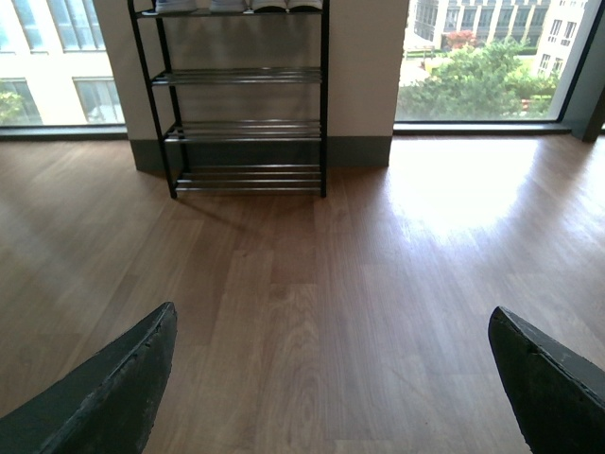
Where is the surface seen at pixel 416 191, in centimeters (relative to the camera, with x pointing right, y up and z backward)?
(37.5, 13.2, -124.1)

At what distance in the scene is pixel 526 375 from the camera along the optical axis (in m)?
0.083

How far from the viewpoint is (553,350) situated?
0.079 m

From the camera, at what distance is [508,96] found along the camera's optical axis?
1.619m

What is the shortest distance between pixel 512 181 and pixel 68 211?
57.63 inches

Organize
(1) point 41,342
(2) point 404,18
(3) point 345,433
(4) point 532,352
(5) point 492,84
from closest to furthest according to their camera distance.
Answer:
(4) point 532,352, (3) point 345,433, (1) point 41,342, (2) point 404,18, (5) point 492,84

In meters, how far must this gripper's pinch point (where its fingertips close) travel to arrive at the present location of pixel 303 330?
0.674

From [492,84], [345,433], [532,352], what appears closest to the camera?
[532,352]

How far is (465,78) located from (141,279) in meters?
1.490

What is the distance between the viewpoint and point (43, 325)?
2.505 ft

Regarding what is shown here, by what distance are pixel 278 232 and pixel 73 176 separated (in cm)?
86.1

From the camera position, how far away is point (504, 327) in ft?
0.301

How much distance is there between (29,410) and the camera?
6.0 centimetres

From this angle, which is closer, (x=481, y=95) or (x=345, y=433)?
(x=345, y=433)

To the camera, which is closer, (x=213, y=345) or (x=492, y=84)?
(x=213, y=345)

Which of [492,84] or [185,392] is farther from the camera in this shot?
[492,84]

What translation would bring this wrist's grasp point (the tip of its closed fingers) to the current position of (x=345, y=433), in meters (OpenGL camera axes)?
(0.059, -0.292, -0.482)

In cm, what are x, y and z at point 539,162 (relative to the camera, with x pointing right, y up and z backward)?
(90.8, 26.6, -143.2)

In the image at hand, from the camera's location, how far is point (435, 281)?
2.849ft

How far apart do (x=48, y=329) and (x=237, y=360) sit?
401mm

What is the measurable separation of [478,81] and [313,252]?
117.7 cm

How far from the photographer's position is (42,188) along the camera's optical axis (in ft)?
4.206

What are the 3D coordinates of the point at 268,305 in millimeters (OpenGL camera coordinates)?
(-73, -158, -810)

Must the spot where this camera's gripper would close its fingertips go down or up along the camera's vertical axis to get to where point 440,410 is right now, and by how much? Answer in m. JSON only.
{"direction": "down", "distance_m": 0.269}

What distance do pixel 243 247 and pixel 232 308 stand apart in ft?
0.730

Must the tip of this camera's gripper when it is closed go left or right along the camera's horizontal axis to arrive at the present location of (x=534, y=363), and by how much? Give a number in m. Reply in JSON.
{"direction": "right", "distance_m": 0.042}

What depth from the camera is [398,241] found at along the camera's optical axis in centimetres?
100.4
